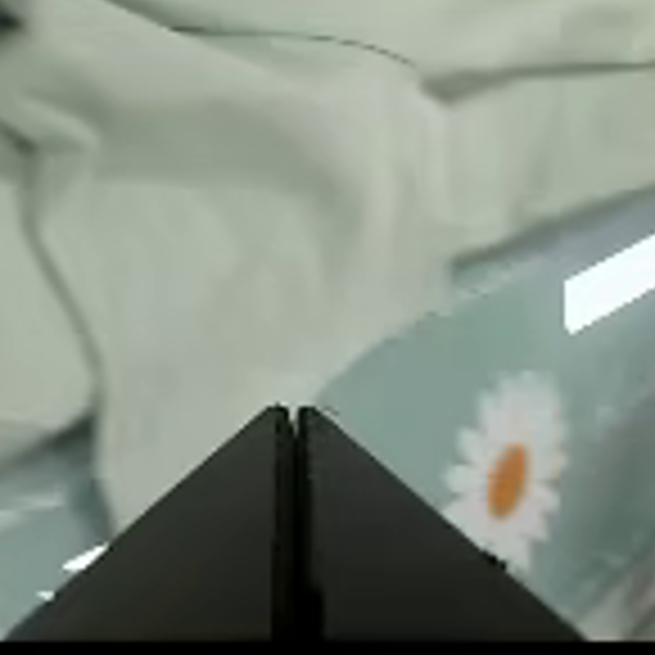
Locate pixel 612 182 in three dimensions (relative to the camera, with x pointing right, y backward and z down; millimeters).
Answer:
(151, -576, -77)

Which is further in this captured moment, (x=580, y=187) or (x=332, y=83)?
(x=580, y=187)

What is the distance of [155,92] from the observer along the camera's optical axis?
0.33 m

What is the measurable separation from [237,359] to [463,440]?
0.535 ft

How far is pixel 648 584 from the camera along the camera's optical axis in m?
0.71

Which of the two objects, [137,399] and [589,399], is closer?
[137,399]

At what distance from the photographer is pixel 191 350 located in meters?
0.37

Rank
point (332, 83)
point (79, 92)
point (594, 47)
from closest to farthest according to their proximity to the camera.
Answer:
point (79, 92)
point (332, 83)
point (594, 47)

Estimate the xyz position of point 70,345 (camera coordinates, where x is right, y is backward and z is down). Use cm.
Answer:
(-7.8, -32.8, 0.5)

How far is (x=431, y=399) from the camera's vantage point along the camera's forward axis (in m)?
0.48

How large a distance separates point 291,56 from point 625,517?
407 mm

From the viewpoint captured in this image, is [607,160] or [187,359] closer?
[187,359]

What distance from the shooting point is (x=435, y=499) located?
19.72 inches

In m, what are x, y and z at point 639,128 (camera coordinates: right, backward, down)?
(0.168, -0.584, -0.107)

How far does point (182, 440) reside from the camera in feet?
1.22

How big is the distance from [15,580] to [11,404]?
0.06 metres

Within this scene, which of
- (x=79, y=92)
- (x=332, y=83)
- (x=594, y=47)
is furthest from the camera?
(x=594, y=47)

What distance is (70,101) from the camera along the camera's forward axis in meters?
0.31

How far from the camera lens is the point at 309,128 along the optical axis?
1.277ft

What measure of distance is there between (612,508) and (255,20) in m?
0.40

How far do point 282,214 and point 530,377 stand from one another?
0.687 feet

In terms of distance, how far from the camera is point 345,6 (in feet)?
1.28

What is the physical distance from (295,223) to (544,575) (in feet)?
0.97
